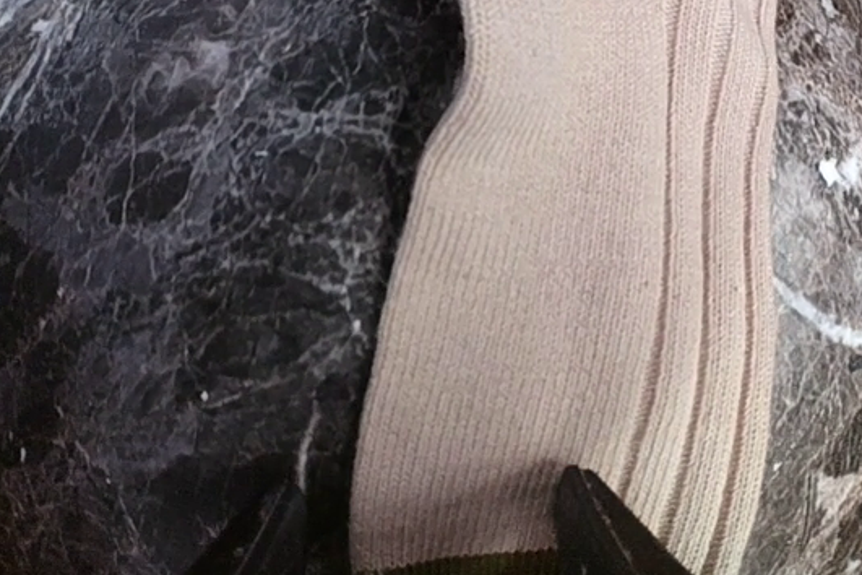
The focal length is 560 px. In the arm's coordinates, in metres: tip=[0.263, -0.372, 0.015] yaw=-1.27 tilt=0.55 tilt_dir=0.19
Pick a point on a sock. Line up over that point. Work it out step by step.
Sock: pixel (580, 314)
Where the gripper would land: (432, 501)
Offset right in the image ≈ 0.026 m
Offset up in the image ≈ 0.035 m
Image right, in the arm's axes = (cos(yaw), sin(yaw)) = (cos(-1.27), sin(-1.27)) = (0.296, -0.955)
Image up, in the arm's axes = (-sin(yaw), cos(yaw)) = (0.955, 0.296)
Move = offset right * image right + offset up * image up = 0.026 * (0.296, -0.955) + 0.035 * (0.955, 0.296) = (0.041, -0.014) m
New position = tip + move = (0.263, -0.372) + (0.041, -0.014) = (0.304, -0.386) m
Distance to move = sqrt(0.041^2 + (-0.014)^2) = 0.043 m
Lined up already (within 0.02 m)? 0.043 >= 0.02, so no
